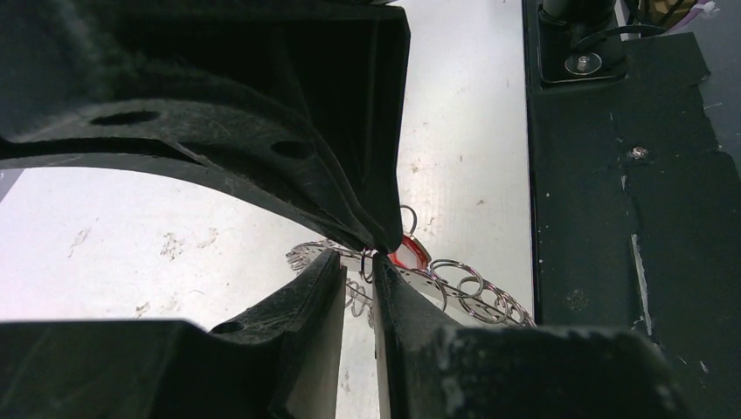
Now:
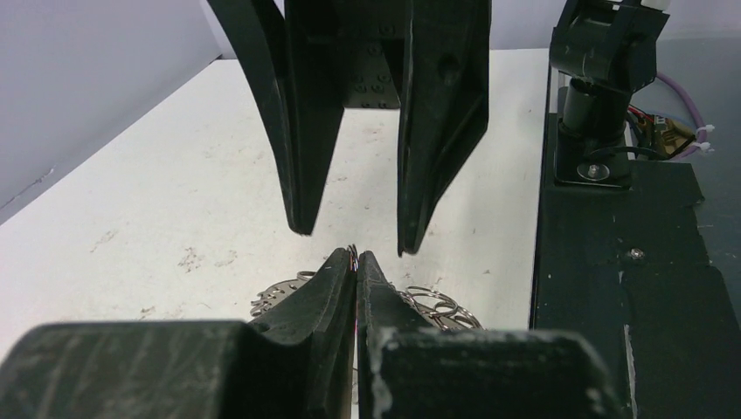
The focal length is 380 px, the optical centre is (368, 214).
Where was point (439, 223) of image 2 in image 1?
[422, 156]
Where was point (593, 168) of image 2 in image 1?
[583, 59]
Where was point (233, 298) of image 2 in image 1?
[224, 278]
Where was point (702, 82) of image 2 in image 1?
out of view
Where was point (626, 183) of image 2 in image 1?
[622, 71]
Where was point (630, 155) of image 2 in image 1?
[623, 36]
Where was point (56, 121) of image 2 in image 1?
out of view
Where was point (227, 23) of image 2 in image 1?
moved
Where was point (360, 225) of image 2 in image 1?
hidden
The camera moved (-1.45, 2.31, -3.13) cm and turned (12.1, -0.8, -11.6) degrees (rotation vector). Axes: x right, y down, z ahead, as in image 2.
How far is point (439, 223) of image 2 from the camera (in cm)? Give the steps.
Match in image 1: (422, 156)
Lens distortion: small
With the camera's turn undone = (422, 156) rotated by (-12.1, 0.8, 11.6) degrees = (429, 249)
Disparity in y = 249 − 223 = 26 px
Pixels from centre = 249 − 214 = 35 px
Depth = (focal length × move down − pixels from centre × move ahead) ÷ disparity = (380 × 2.31 − 35 × (-3.13)) ÷ 26 = (877.8 − (-109.55)) ÷ 26 = 987.35 ÷ 26 = 38.0 cm
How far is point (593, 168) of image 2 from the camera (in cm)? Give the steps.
Match in image 1: (583, 59)
Lens distortion: small
With the camera's turn undone = (583, 59) rotated by (-12.1, 0.8, 11.6) degrees = (597, 189)
Disparity in y = 189 − 168 = 21 px
Pixels from centre = 189 − 214 = -25 px
Depth = (focal length × move down − pixels from centre × move ahead) ÷ disparity = (380 × 2.31 − (-25) × (-3.13)) ÷ 21 = (877.8 − 78.25) ÷ 21 = 799.55 ÷ 21 = 38.1 cm
